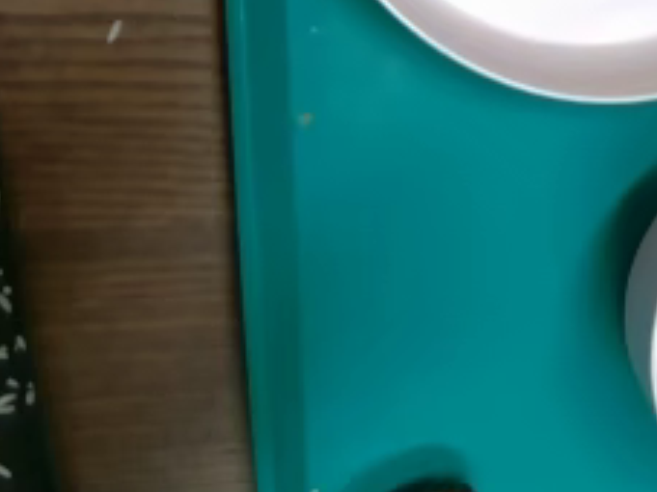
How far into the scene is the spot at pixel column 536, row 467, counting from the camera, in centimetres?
30.3 centimetres

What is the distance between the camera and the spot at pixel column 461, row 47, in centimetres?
26.1 centimetres

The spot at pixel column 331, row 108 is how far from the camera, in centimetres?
27.6 centimetres

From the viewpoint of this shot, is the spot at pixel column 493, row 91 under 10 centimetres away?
no

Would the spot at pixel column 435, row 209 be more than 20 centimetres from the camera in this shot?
yes

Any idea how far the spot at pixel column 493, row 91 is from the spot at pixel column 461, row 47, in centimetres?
2.4 centimetres

